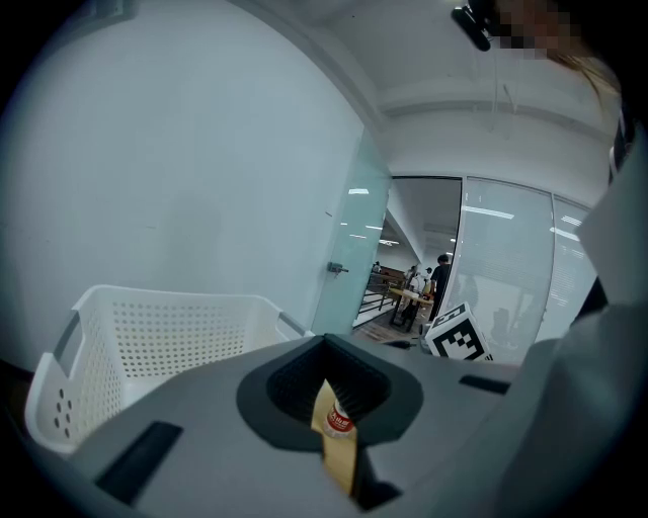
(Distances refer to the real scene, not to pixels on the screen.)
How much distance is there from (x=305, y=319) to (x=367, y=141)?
1.736 m

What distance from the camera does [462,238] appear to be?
123.8 cm

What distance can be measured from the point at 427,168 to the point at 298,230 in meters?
1.788

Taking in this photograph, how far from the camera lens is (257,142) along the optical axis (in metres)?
0.664

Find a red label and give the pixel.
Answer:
(337, 423)

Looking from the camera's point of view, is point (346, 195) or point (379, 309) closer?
point (346, 195)

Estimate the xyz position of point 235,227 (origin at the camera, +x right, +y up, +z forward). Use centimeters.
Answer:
(-45.3, 16.7, 71.5)

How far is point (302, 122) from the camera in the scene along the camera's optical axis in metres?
0.808

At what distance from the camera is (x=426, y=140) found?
1.488 meters

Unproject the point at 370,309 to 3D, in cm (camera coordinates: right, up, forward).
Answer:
(102.8, -109.9, 320.8)

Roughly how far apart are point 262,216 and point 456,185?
275.9 centimetres

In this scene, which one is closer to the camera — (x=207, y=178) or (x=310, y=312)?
(x=207, y=178)

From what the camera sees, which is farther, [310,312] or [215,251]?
[310,312]

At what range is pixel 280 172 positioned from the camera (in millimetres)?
818

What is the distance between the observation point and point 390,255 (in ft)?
13.960

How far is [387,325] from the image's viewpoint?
9.064ft

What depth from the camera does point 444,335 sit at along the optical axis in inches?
5.52

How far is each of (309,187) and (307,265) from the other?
57.1 cm
